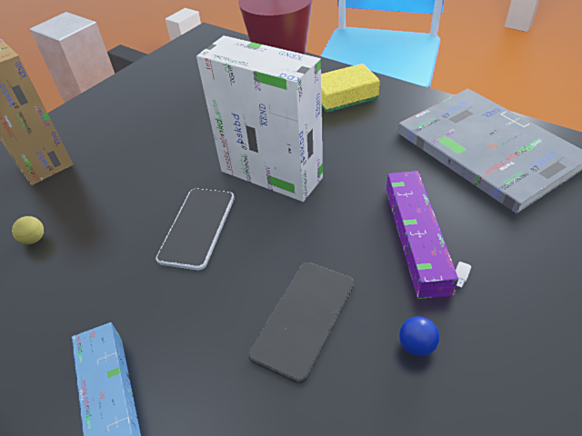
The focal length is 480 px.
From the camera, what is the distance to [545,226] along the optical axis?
662 millimetres

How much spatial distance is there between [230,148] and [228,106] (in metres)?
0.078

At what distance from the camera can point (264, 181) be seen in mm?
741

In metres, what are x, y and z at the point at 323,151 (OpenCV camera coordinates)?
(0.054, -0.111, 0.804)

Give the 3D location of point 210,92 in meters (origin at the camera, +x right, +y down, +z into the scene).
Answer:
(-0.111, -0.174, 0.670)

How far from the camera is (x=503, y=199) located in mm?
690

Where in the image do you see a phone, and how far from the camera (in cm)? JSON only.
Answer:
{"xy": [301, 322], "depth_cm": 57.2}

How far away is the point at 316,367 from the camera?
54.2cm

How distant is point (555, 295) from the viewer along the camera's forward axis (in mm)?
586

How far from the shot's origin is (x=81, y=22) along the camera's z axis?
2.022 meters

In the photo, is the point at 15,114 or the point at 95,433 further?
the point at 15,114

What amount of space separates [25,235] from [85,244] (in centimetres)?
8.0

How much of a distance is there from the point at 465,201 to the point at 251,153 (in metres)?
0.319

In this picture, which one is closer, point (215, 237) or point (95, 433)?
point (95, 433)

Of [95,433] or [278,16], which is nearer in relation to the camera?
[95,433]

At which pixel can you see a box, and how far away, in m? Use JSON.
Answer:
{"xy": [421, 236], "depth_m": 0.617}

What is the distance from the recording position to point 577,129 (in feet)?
7.302

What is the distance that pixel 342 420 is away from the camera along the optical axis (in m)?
0.500

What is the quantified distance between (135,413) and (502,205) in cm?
54.9
